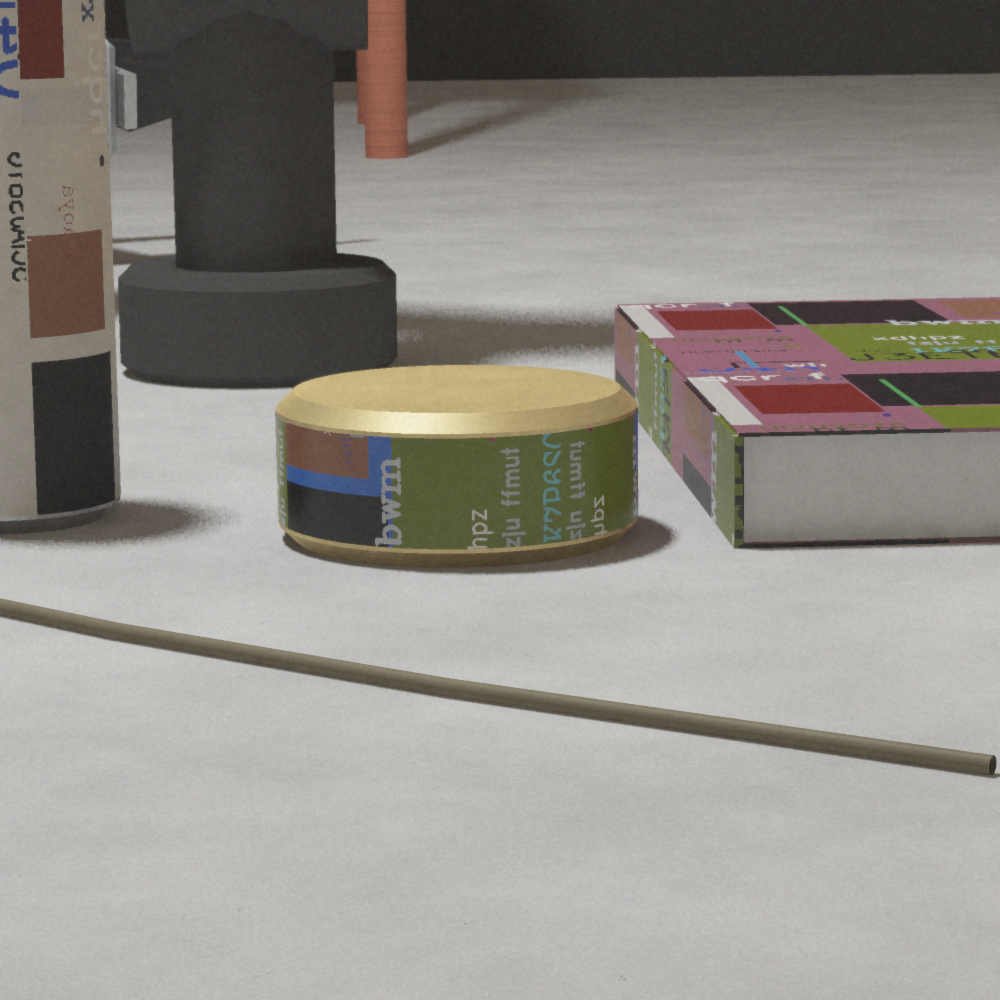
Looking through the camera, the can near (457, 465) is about 65.9 centimeters away.
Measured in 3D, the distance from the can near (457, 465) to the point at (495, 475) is 0.9 centimeters.
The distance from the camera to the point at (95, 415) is 71.4 centimeters.
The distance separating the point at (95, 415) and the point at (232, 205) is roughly 24.4 centimeters.
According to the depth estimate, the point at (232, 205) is 94.6 centimeters from the camera.
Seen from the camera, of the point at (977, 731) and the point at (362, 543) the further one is the point at (362, 543).
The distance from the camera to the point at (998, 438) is 68.7 centimeters.
